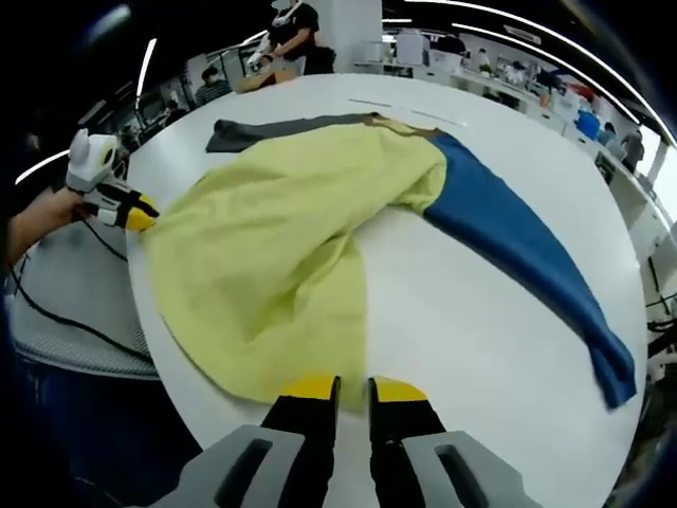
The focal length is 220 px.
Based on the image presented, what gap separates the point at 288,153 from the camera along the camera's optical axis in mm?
251

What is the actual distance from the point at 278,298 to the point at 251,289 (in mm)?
22

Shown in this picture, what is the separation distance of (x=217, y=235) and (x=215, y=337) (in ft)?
0.333

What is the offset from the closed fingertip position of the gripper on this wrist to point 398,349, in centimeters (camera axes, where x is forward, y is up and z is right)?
(0.1, 0.7, 1.8)

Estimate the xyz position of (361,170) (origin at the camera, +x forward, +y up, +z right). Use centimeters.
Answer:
(22.3, 10.7, 1.3)

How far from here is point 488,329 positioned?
0.415ft

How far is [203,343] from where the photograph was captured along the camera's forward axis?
0.437ft

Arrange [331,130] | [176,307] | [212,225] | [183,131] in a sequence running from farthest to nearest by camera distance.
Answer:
[183,131], [331,130], [212,225], [176,307]

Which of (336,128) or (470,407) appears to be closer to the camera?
(470,407)

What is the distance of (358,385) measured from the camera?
115 mm

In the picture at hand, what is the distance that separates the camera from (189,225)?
0.205m

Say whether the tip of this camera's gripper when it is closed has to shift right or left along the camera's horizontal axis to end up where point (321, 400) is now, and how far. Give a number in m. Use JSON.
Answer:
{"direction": "left", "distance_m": 0.023}

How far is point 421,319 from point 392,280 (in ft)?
0.109

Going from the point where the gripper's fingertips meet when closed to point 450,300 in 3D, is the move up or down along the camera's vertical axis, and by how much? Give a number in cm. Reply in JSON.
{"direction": "up", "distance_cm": 3.5}

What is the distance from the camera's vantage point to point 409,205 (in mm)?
197

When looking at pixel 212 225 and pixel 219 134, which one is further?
pixel 219 134

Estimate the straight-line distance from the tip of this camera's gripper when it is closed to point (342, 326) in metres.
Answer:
0.027

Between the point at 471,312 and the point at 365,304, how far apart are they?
73mm

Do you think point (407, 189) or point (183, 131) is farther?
point (183, 131)

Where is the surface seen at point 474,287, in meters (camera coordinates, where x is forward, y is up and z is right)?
(0.145, -0.012, 0.091)

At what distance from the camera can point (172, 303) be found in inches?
5.96

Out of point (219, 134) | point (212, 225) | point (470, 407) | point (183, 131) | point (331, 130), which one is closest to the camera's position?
point (470, 407)

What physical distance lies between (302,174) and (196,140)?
500 millimetres

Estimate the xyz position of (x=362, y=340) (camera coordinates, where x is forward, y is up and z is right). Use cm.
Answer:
(13.1, -4.2, 0.8)

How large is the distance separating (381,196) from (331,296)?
0.335 feet

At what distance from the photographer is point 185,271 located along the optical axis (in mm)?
168

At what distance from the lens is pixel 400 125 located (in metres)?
0.307
